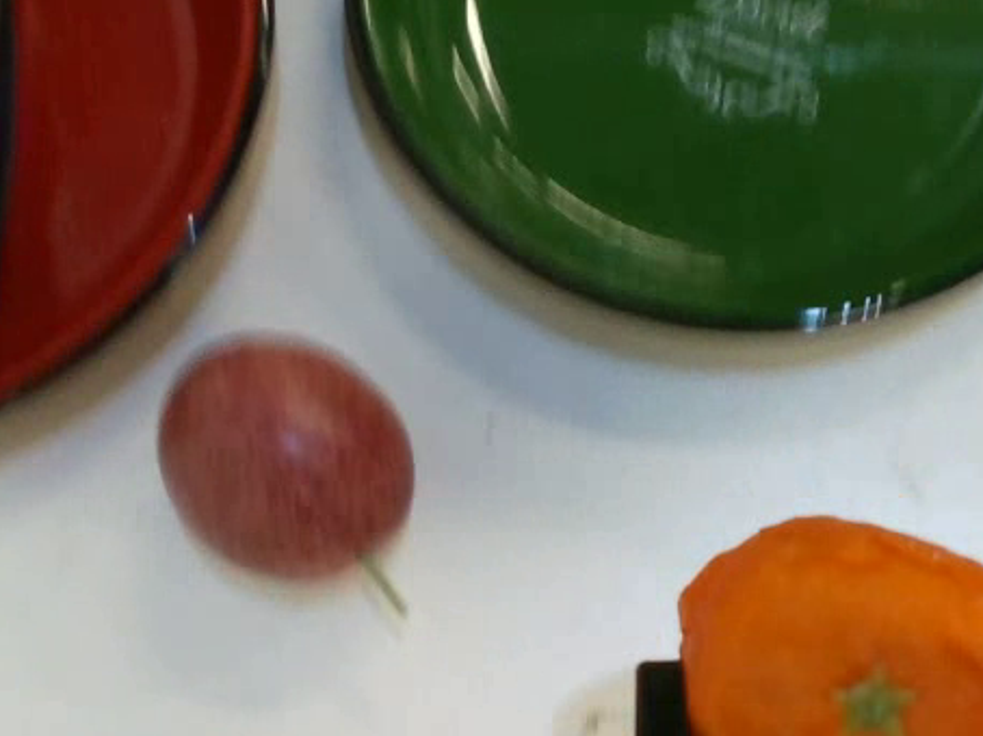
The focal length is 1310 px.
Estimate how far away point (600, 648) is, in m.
0.354
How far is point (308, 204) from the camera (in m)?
0.383
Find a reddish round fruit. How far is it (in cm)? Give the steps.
Position in the image: (286, 457)
Opposite edges: (188, 365), (375, 552)
Size in the image = √((375 - 188)² + (552 - 365)²) = 264 px
Physical size ≈ 6.5 cm
Distance from the camera = focal length · physical size / size in the image = 1310 · 6.5 / 264 = 32.3 cm
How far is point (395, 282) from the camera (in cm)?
37.8
